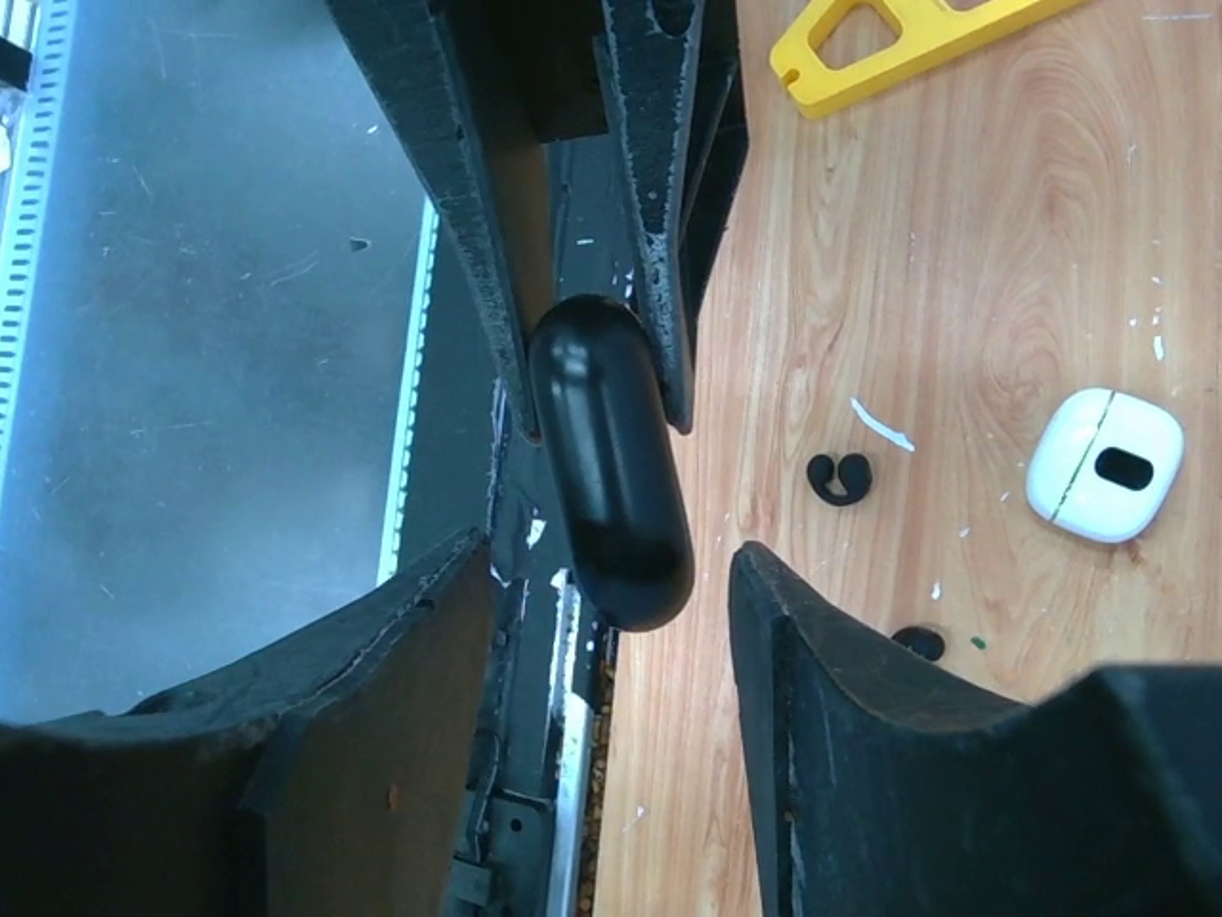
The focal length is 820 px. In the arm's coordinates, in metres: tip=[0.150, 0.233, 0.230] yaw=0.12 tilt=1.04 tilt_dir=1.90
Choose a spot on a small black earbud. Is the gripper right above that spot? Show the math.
Small black earbud: at (854, 472)
Where the gripper would land: (609, 553)
Offset right in the picture ≈ 0.023 m
Offset up in the picture ≈ 0.033 m
Picture right, in the arm's axes = (cos(yaw), sin(yaw)) = (cos(0.12), sin(0.12)) = (0.993, 0.120)
Picture up, in the arm's axes = (-sin(yaw), cos(yaw)) = (-0.120, 0.993)
Move = offset right × picture right + offset up × picture up = 0.023 × (0.993, 0.120) + 0.033 × (-0.120, 0.993) = (0.019, 0.036) m
New position = tip + move = (0.150, 0.233) + (0.019, 0.036) = (0.169, 0.269) m
Length of the move = √(0.019² + 0.036²) = 0.041 m
Lined up (within 0.02 m)? 0.041 ≥ 0.02, so no
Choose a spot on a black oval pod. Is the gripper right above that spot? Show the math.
Black oval pod: at (596, 390)
Where the gripper would land: (609, 553)
Offset right in the picture ≈ 0.000 m
Offset up in the picture ≈ 0.029 m
Picture right, in the arm's axes = (cos(yaw), sin(yaw)) = (cos(0.12), sin(0.12)) = (0.993, 0.120)
Picture up, in the arm's axes = (-sin(yaw), cos(yaw)) = (-0.120, 0.993)
Move = offset right × picture right + offset up × picture up = 0.000 × (0.993, 0.120) + 0.029 × (-0.120, 0.993) = (-0.003, 0.029) m
New position = tip + move = (0.150, 0.233) + (-0.003, 0.029) = (0.147, 0.262) m
Length of the move = √((-0.003)² + 0.029²) = 0.029 m
Lined up (within 0.02 m)? 0.029 ≥ 0.02, so no
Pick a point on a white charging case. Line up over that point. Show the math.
White charging case: at (1106, 459)
Where the gripper would land: (609, 553)
Offset right in the picture ≈ 0.114 m
Offset up in the picture ≈ 0.033 m
Picture right, in the arm's axes = (cos(yaw), sin(yaw)) = (cos(0.12), sin(0.12)) = (0.993, 0.120)
Picture up, in the arm's axes = (-sin(yaw), cos(yaw)) = (-0.120, 0.993)
Move = offset right × picture right + offset up × picture up = 0.114 × (0.993, 0.120) + 0.033 × (-0.120, 0.993) = (0.109, 0.046) m
New position = tip + move = (0.150, 0.233) + (0.109, 0.046) = (0.259, 0.279) m
Length of the move = √(0.109² + 0.046²) = 0.118 m
Lined up before the move (within 0.02 m)? 0.118 ≥ 0.02, so no
